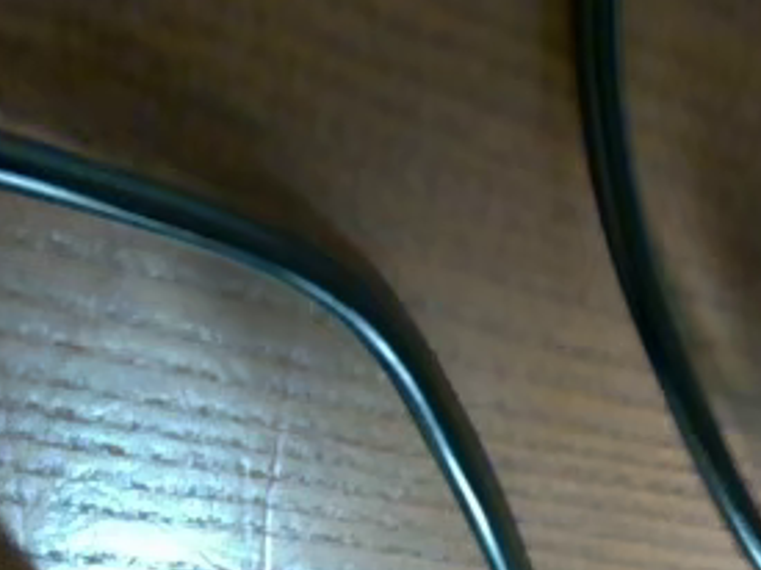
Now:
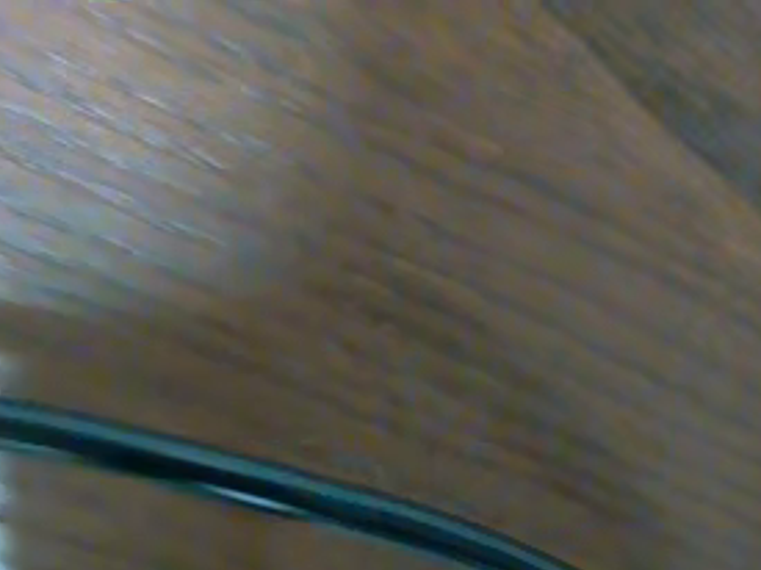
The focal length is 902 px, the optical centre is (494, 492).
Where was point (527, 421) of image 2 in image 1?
out of view
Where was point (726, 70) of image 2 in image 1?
out of view
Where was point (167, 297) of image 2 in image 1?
out of view
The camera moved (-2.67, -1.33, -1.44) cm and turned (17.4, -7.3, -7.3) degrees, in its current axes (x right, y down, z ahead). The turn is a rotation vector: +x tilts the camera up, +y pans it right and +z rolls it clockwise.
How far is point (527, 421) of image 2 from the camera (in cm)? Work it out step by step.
Same point in image 1: out of view, so can't triangulate
Depth by eye ≈ 9.3 cm
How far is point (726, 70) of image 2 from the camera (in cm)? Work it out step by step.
Same point in image 1: out of view, so can't triangulate
Depth by eye ≈ 8.9 cm
